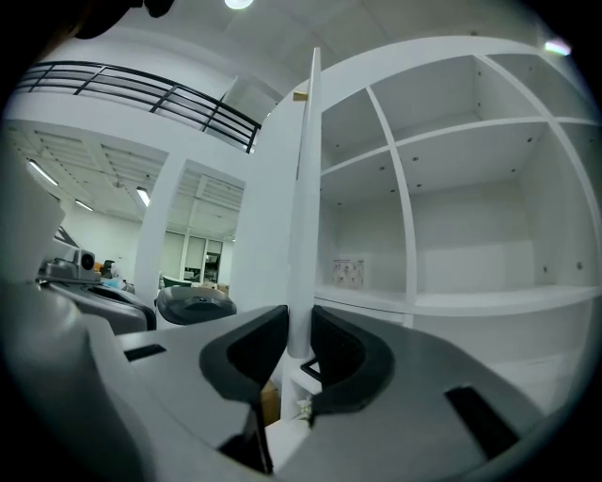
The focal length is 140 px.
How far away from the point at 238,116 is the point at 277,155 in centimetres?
158.4

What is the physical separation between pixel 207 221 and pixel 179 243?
2.172 meters

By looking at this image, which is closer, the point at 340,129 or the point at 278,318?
the point at 278,318

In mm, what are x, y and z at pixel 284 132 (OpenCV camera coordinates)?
(-176, -1047, 1222)

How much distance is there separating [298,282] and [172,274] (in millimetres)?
6039

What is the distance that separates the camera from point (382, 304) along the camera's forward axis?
0.666 ft

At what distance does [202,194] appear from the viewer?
7.153 ft

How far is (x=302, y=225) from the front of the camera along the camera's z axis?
0.113 m

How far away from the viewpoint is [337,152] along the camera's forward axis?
24.41 inches

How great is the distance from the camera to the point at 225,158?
4.951ft

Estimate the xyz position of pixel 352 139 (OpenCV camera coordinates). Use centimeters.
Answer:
(22.4, -43.8, 54.5)

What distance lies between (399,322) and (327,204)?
426mm

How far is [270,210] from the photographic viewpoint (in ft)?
3.439

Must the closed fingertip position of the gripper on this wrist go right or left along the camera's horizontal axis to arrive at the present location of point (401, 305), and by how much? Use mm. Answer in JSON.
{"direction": "right", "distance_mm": 160}

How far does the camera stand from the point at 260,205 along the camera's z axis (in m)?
1.215

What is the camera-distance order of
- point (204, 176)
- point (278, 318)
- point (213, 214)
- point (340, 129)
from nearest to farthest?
point (278, 318) < point (340, 129) < point (204, 176) < point (213, 214)

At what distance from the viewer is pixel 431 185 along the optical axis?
12.69 inches

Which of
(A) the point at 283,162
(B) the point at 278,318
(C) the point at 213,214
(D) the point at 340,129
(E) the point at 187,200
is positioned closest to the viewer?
(B) the point at 278,318

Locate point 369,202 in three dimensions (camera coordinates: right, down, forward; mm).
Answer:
(244, -126, 483)

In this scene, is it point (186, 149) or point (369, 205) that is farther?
point (186, 149)

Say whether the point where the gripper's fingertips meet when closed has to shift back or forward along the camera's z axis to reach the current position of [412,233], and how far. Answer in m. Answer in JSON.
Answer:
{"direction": "forward", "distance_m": 0.091}

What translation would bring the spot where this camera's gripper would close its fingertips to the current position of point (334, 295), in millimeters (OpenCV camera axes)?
(72, 63, 165)

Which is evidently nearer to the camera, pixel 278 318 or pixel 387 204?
pixel 278 318

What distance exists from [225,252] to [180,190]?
3619 millimetres

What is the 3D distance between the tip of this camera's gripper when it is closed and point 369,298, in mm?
179

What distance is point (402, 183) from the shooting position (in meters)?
0.218

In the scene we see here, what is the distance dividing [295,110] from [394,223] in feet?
5.026
